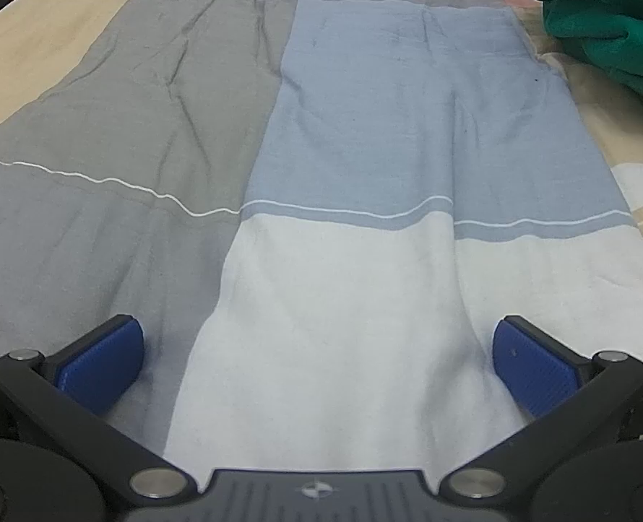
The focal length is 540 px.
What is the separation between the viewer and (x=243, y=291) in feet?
0.541

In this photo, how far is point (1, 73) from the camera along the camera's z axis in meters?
0.301

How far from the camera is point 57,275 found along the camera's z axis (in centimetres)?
17.0

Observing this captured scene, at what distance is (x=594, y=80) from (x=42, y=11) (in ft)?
1.397

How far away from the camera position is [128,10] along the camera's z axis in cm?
37.1

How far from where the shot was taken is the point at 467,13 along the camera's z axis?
0.348 m

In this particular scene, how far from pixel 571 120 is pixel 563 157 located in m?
0.037

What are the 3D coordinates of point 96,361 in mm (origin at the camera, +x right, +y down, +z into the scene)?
(-50, 24, 113)

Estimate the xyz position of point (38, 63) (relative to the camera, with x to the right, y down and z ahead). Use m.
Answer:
(-0.195, -0.129, 0.313)

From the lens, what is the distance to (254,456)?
4.86 inches

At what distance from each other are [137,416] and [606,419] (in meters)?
0.111

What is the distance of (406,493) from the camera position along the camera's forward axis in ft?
0.200

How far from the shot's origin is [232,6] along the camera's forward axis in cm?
36.2

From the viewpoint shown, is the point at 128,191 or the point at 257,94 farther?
the point at 257,94

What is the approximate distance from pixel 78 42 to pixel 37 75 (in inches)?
2.04

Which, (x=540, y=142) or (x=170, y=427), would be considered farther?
(x=540, y=142)

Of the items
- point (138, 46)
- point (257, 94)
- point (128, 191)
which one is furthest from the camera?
point (138, 46)
